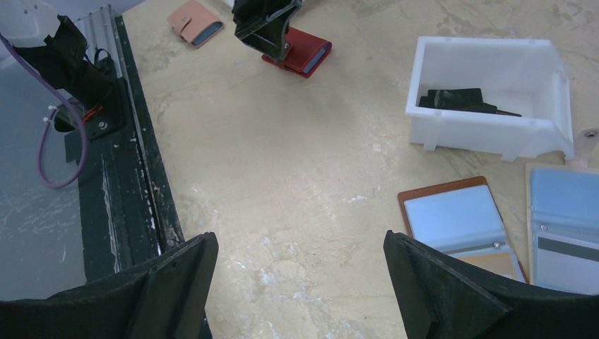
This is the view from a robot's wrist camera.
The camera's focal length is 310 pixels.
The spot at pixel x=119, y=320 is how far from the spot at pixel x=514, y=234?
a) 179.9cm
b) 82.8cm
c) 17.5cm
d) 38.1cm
d

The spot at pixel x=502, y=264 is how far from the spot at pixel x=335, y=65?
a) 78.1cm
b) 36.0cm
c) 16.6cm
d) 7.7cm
b

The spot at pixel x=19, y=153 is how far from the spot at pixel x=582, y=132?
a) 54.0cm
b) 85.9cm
b

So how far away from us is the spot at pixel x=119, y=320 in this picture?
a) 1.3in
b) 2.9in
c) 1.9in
b

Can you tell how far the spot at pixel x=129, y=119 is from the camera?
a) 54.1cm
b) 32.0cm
a

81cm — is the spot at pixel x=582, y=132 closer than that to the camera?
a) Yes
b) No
a

